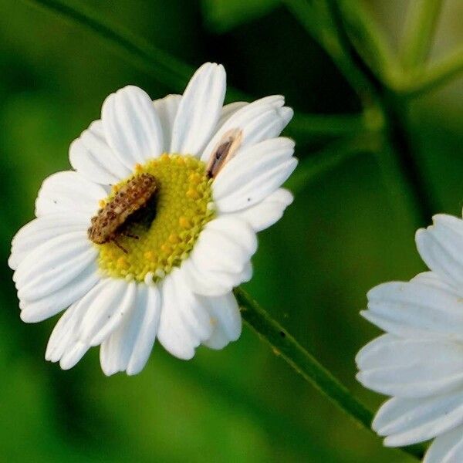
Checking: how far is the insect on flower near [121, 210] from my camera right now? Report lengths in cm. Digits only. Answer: 7.5
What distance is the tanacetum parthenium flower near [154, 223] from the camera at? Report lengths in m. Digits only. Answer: 0.076
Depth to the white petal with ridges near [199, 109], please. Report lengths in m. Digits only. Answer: 0.077
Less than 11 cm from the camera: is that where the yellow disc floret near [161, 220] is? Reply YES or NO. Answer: YES
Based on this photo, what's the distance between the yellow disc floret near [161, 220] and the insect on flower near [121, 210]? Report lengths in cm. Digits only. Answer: 0.2
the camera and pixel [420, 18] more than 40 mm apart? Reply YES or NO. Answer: YES
